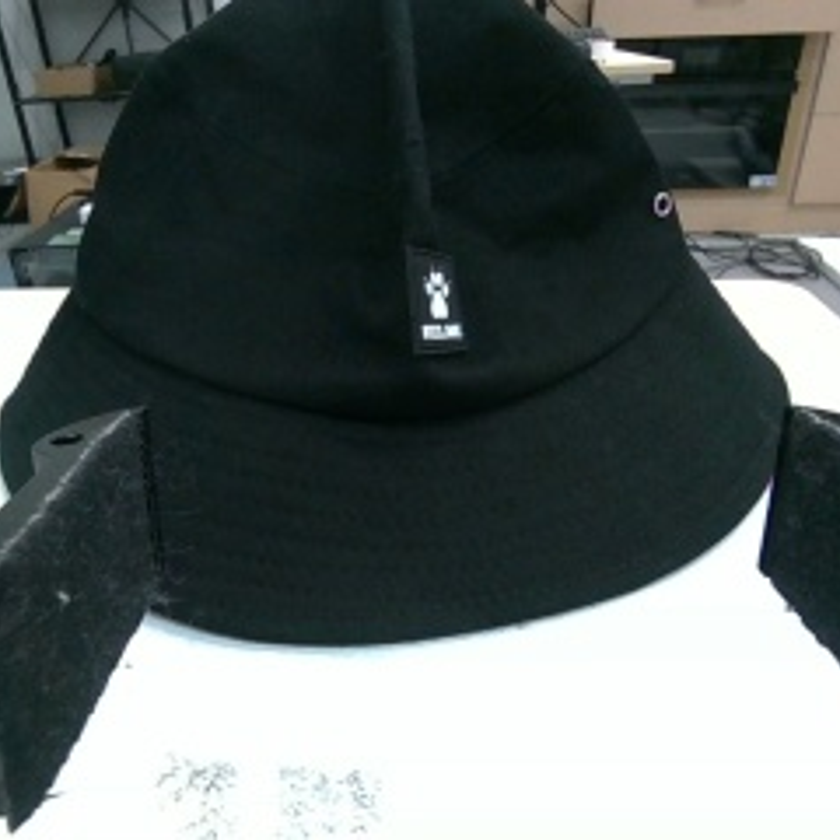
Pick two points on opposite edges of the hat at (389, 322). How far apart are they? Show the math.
True size: about 25.5 cm
Endpoints: (50, 322), (736, 322)
Size in the image = 736 - 50 = 686 px
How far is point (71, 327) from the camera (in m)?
0.268
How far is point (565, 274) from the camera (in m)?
0.265
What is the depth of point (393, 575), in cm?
21.0
